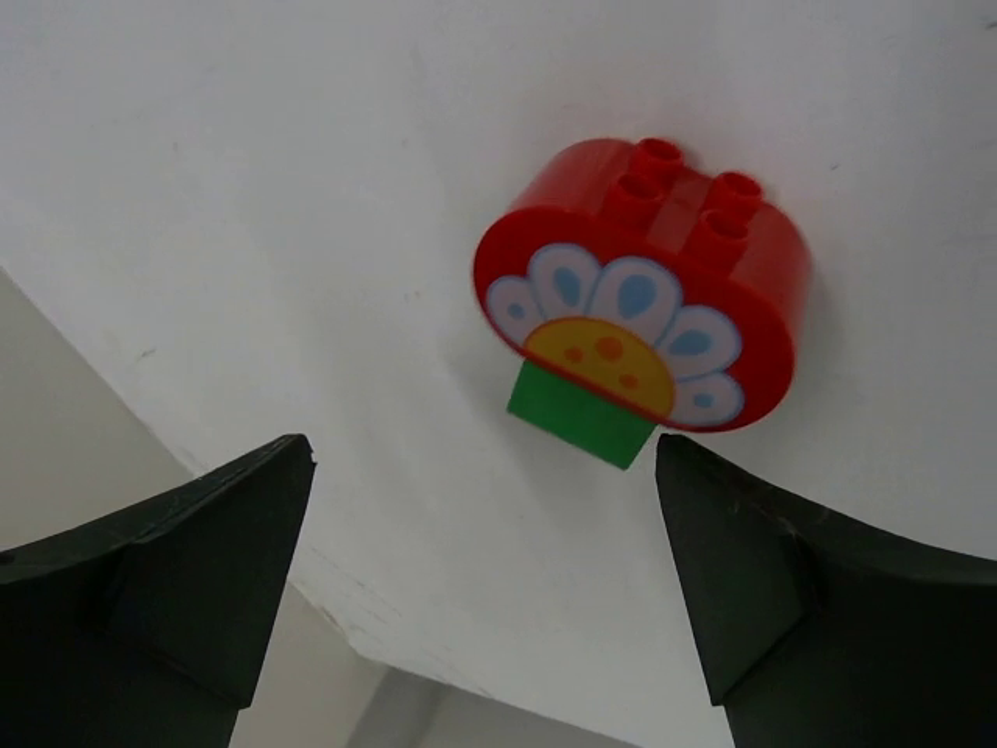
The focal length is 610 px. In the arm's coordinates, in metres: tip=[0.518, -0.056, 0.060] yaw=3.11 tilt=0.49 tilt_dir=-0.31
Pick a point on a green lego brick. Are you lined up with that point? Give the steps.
Green lego brick: at (552, 404)
Spot straight below the gripper: (542, 358)
Error right in the image ≈ 0.016 m
Error up in the image ≈ 0.021 m (measured in the arm's xy plane; from this camera angle, the point appears below the landing spot)
Image right, in the arm's axes = (cos(yaw), sin(yaw)) = (cos(3.11), sin(3.11)) = (-1.000, 0.032)
Image up, in the arm's axes = (-sin(yaw), cos(yaw)) = (-0.032, -1.000)
Move = error right · image right + error up · image up = 0.016 · (-1.000, 0.032) + 0.021 · (-0.032, -1.000) = (-0.017, -0.020) m
Target = tip + move = (0.518, -0.056) + (-0.017, -0.020) = (0.501, -0.076) m
Distance to move = √((-0.017)² + (-0.020)²) = 0.026 m
Lined up (within 0.02 m)? 0.026 ≥ 0.02, so no
